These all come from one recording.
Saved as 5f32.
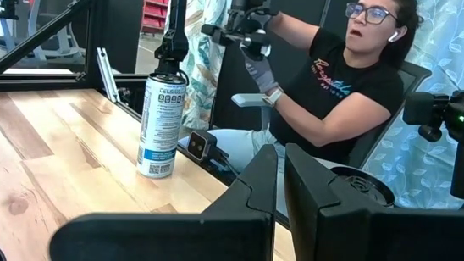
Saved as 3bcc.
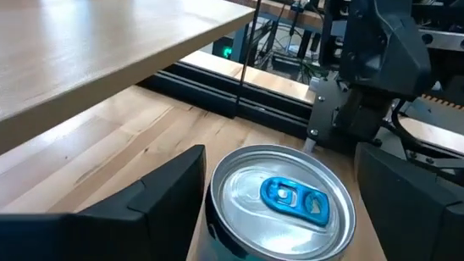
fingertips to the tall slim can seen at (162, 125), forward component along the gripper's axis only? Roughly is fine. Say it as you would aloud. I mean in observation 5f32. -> two hundred seventy-seven millimetres
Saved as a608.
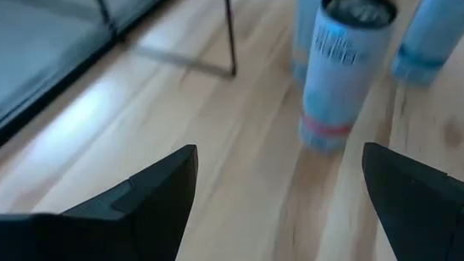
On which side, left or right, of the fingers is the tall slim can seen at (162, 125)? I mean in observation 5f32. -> left
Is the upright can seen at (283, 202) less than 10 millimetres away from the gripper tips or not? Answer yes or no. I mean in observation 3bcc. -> no
